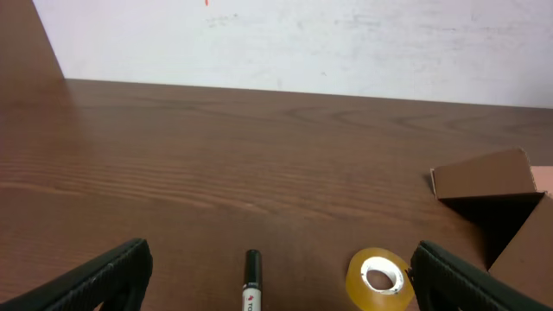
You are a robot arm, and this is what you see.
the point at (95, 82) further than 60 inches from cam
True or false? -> false
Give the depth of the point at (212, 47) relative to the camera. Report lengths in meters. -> 0.572 meters
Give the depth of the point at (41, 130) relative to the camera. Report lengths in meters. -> 0.457 meters
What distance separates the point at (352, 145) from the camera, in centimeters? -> 43.7 centimeters
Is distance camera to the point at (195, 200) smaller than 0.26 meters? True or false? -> false
